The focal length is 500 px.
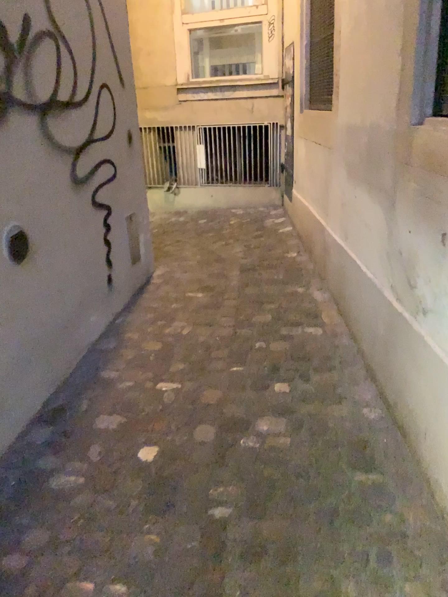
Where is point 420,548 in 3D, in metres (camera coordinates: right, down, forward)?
(0.55, 0.72, 1.39)

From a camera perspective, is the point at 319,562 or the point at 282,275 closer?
the point at 319,562

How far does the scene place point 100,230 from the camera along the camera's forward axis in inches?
103

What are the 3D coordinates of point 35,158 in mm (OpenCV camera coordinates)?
(-747, -530, 1971)

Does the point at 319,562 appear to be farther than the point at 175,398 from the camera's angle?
No

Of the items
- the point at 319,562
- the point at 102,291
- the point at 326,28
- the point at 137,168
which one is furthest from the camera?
the point at 326,28

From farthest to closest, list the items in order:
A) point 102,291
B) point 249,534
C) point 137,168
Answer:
point 137,168
point 102,291
point 249,534

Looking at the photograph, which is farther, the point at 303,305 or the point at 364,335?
the point at 303,305

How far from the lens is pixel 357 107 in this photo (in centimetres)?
216

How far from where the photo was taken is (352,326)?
2.45m

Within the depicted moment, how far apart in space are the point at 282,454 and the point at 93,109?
1.88 metres

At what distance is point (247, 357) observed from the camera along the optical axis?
2355mm

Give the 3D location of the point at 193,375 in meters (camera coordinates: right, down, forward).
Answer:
(-0.13, 0.38, 2.24)

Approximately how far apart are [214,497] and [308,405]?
571mm

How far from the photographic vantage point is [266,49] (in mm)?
4574

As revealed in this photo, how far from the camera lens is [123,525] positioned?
1527 mm

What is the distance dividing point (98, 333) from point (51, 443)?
2.61 ft

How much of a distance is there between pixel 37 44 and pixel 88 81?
459 mm

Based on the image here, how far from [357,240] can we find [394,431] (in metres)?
0.89

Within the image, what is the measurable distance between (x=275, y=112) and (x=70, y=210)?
118 inches

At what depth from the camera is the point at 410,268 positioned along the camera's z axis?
1644mm

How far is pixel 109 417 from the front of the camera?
199 centimetres

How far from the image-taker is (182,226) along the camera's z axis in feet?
14.9
